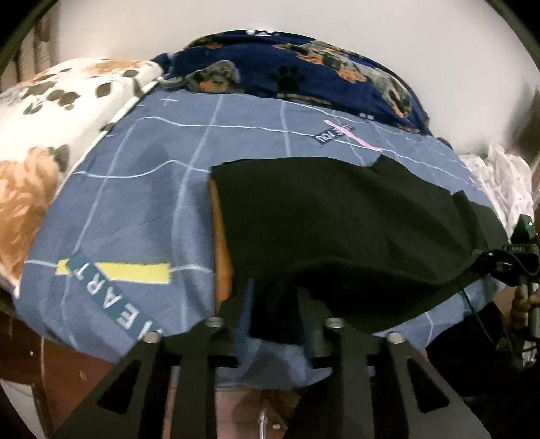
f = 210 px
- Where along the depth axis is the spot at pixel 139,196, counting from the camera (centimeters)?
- Looks like 19.2 centimeters.
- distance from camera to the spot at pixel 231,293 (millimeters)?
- Around 132 millimeters.
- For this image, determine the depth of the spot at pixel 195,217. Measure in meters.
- Maybe 0.170 meters.
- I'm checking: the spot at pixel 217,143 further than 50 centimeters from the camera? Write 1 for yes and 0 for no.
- 0
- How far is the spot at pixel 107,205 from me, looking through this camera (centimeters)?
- The spot at pixel 107,205 sits about 17.7 centimeters away.
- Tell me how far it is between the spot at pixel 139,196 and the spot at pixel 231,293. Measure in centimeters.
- I'd say 15.3 centimeters.
